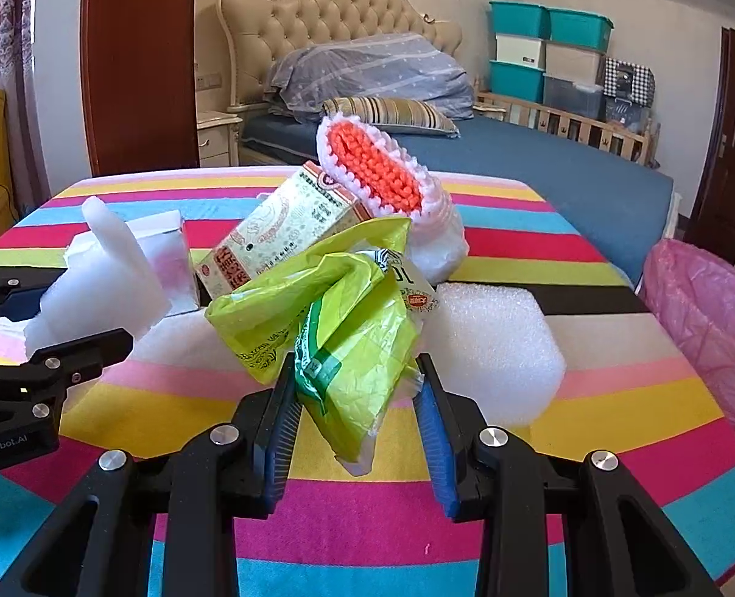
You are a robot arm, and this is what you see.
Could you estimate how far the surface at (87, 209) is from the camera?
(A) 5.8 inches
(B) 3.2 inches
(A)
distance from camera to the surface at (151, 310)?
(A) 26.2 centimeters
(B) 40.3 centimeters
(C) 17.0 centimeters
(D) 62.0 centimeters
(C)
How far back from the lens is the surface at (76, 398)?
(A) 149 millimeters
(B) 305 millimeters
(A)
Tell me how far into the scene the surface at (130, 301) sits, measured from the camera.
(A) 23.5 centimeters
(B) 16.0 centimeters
(B)
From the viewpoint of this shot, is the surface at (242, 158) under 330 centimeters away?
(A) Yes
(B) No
(A)
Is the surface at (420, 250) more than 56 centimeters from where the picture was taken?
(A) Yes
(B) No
(B)
